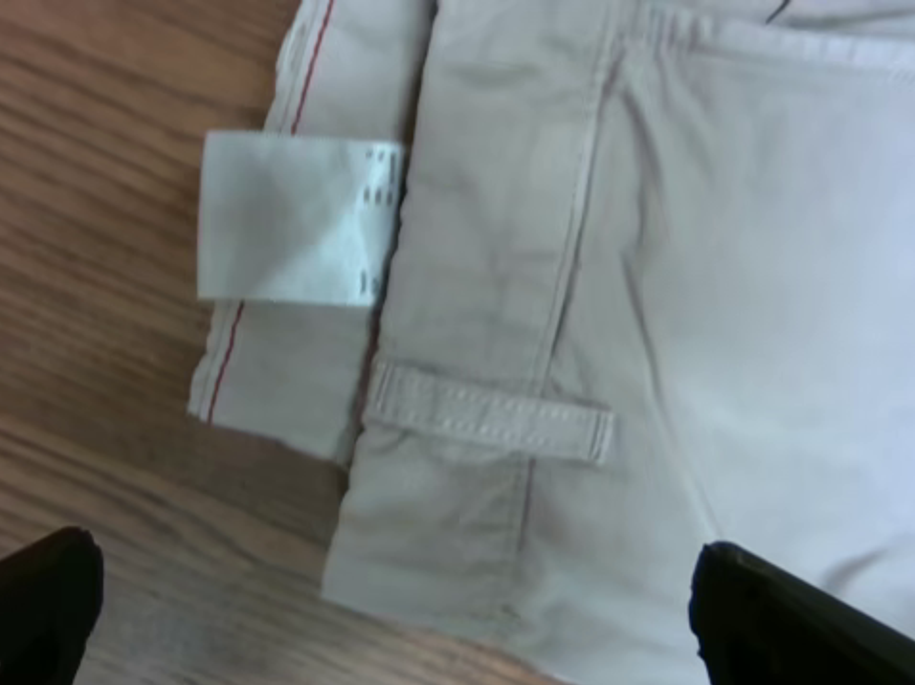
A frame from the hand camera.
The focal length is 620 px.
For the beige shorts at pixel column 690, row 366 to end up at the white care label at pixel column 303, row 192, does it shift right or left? left
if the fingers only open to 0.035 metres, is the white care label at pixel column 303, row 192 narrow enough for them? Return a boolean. false
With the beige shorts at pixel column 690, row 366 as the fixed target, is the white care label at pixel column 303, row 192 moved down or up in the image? down
